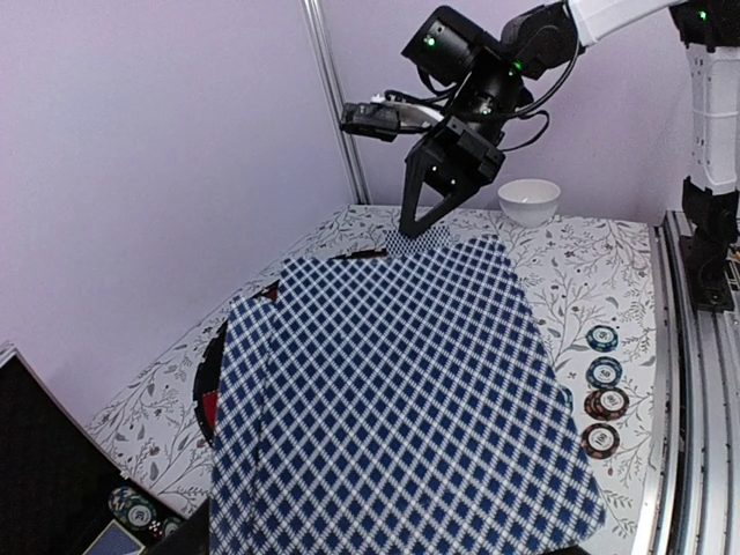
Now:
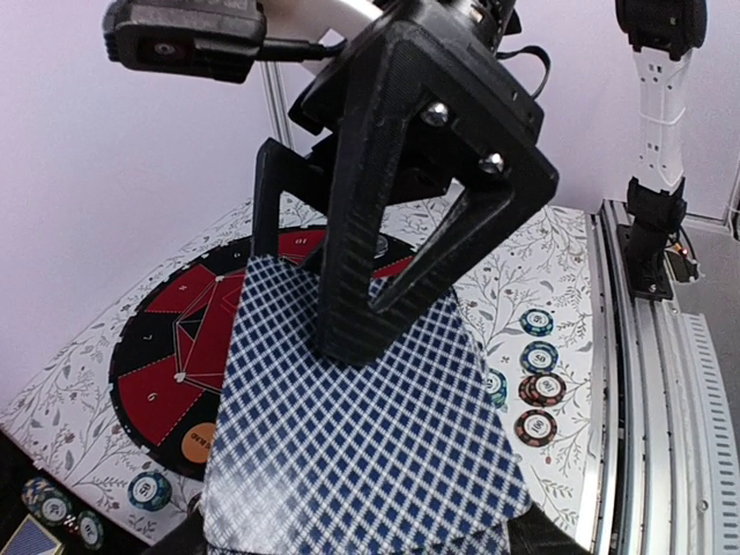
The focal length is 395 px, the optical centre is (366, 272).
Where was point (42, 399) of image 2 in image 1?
[126, 415]
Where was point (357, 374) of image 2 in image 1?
moved
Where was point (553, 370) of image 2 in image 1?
[617, 385]
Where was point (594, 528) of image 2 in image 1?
[652, 538]
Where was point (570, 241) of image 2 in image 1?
[634, 255]
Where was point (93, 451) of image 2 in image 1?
[177, 463]
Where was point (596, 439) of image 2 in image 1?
[656, 452]
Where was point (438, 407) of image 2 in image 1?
moved
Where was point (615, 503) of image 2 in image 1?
[673, 514]
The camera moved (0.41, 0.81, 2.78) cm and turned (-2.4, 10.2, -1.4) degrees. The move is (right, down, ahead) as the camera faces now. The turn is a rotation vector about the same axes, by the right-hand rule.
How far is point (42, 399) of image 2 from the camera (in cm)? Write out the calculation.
Match in image 1: (126, 415)
Lens distortion: too large to triangulate
Depth by eye ~ 40.5 cm
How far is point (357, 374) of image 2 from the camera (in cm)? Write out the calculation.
Match in image 1: it moved, so can't triangulate
Depth by eye ~ 9.2 cm
